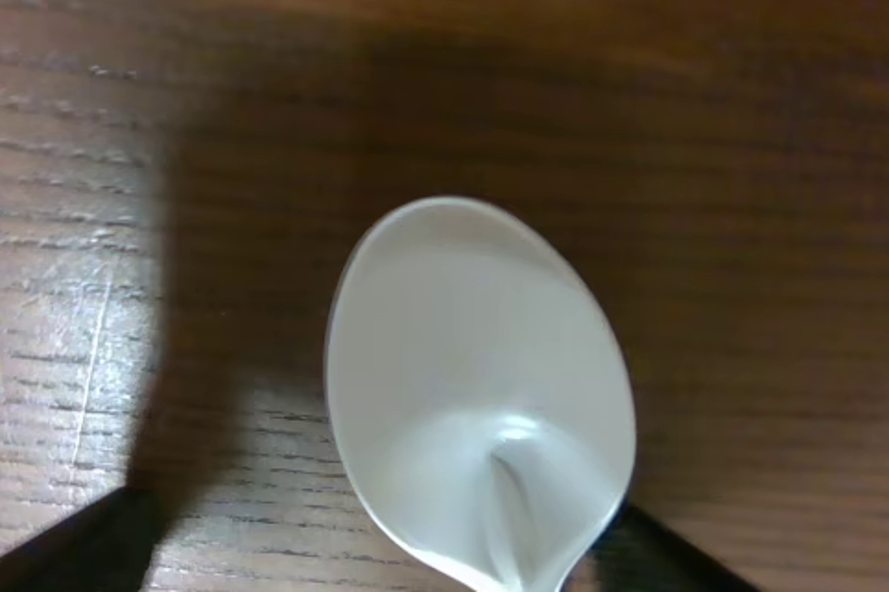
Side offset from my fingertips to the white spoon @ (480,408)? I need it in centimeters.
Right: 1.6 centimeters
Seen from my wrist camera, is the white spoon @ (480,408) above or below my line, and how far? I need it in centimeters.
Up: 2.6 centimeters
